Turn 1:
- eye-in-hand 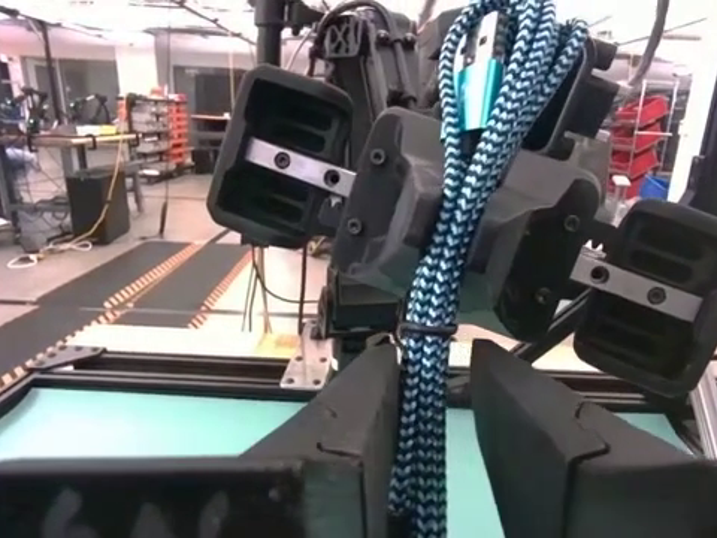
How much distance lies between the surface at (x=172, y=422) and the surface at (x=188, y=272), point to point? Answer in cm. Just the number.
303.1
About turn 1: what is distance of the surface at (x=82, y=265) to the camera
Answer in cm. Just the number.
352.6
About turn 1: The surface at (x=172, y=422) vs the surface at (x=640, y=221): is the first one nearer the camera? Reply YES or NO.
NO
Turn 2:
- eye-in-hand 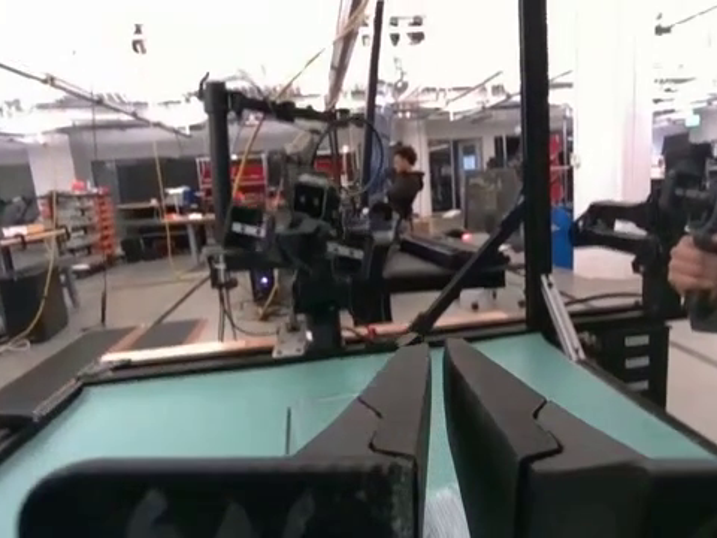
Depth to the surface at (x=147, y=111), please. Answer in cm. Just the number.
413.9
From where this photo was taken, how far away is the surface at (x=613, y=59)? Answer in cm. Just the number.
289.1
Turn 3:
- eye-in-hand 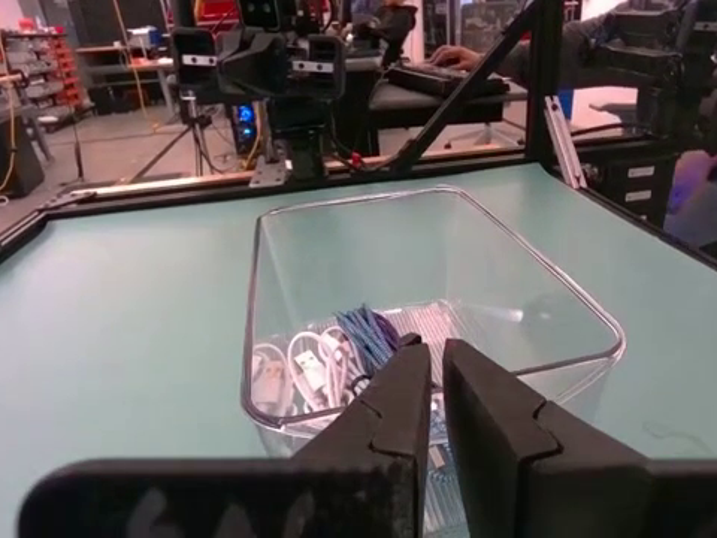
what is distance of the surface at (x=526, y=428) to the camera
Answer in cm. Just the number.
6.4
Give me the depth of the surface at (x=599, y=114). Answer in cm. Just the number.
84.0
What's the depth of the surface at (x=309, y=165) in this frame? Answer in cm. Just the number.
77.2
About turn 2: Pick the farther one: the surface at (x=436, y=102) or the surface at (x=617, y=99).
surface at (x=436, y=102)
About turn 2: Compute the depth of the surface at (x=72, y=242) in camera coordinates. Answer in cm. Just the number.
422.8
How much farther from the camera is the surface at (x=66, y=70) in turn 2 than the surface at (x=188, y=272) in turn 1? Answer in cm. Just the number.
58.2
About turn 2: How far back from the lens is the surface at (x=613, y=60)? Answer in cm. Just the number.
289.3
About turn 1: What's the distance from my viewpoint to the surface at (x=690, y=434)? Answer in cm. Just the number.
48.4
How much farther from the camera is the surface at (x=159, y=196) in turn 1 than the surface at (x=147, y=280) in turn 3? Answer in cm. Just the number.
456.3
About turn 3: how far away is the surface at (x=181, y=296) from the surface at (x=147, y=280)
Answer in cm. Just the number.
6.8
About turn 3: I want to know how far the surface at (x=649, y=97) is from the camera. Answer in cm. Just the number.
73.1
